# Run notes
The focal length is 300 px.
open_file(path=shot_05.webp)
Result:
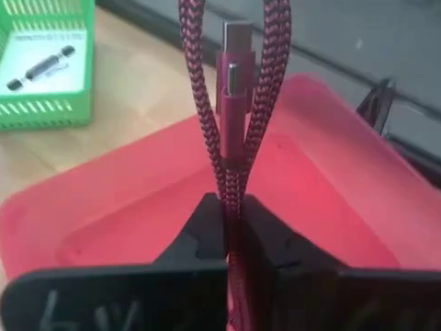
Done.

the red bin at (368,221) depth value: 0.272 meters
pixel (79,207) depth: 0.224 meters
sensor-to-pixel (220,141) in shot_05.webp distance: 0.087 meters
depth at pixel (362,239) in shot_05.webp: 0.267 meters
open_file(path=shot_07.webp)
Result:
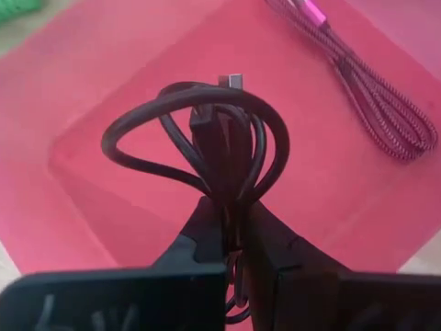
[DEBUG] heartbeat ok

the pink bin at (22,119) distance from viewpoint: 0.210 meters
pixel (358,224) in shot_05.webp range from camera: 0.274 meters
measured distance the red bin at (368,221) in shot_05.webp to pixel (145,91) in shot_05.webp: 0.254 meters
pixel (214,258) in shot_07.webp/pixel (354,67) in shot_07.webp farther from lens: pixel (354,67) in shot_07.webp
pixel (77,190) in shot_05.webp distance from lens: 0.211 meters
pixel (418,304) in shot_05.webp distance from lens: 0.040 meters
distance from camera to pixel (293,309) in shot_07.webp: 0.064 meters
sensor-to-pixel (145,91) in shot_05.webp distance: 0.323 meters
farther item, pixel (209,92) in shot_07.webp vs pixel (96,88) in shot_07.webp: pixel (96,88) in shot_07.webp
